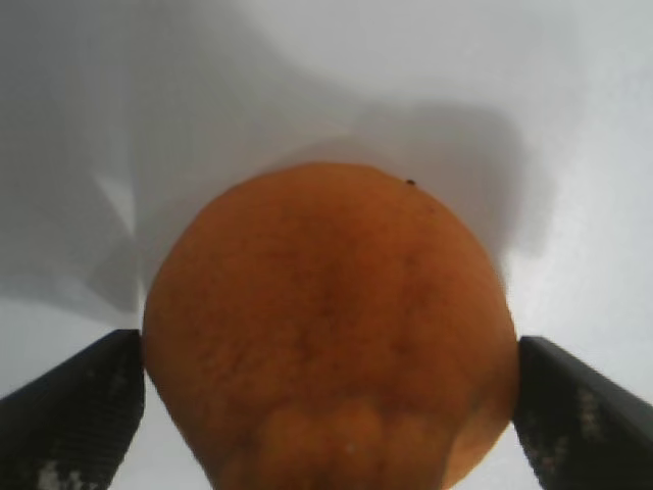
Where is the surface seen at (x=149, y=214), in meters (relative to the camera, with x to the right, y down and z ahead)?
(-0.046, -0.005, 0.135)

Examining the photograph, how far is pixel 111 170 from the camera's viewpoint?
133 millimetres

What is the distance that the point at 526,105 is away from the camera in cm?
12.5

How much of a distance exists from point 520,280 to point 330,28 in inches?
3.16

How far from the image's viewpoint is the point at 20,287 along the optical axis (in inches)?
5.71

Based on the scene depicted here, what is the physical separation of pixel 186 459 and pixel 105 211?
0.08 meters

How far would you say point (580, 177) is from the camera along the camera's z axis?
0.13m

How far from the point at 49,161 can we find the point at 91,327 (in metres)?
0.05

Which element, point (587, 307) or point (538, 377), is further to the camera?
point (587, 307)

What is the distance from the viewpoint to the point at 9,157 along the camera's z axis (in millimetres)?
133

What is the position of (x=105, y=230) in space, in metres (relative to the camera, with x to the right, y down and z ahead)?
(-0.059, -0.001, 0.138)

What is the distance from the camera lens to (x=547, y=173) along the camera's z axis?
0.426 feet

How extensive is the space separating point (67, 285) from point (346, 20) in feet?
0.33

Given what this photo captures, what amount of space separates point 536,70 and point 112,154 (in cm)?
10.4

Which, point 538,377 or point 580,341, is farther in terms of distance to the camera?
point 580,341

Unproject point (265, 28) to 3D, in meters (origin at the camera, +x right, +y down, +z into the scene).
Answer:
(-0.015, -0.047, 0.120)

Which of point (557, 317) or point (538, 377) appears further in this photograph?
point (557, 317)

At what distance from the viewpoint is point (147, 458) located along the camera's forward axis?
164mm

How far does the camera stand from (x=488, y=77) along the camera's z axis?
4.86 inches

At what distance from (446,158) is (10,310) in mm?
126

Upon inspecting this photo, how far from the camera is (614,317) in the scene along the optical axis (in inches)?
5.60
